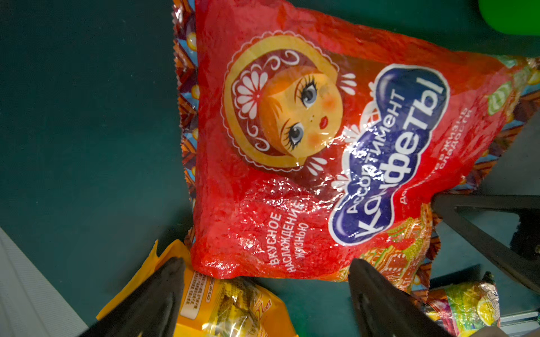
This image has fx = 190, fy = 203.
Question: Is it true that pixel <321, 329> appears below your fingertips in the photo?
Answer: Yes.

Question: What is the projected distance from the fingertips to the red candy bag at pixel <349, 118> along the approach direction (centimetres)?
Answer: The red candy bag at pixel <349, 118>: 4.1 centimetres.

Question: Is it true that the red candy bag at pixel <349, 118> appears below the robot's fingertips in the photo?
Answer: No.

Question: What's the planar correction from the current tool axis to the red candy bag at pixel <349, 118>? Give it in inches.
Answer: You'd move 1.8 inches to the right and 2.4 inches up.

